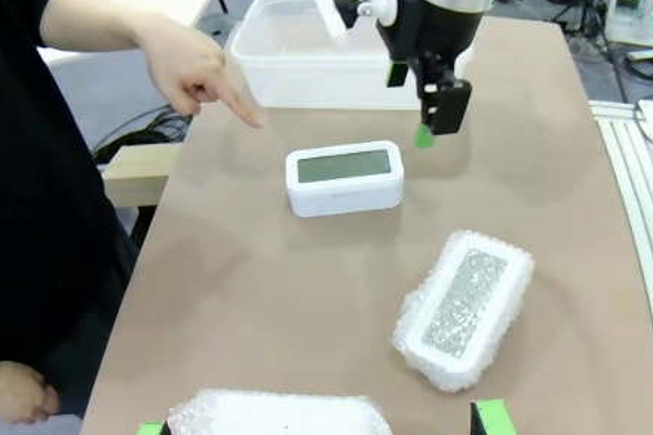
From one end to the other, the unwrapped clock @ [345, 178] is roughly 137 millimeters.
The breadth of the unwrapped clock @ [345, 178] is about 81 millimeters.
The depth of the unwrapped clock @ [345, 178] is 609 millimeters.
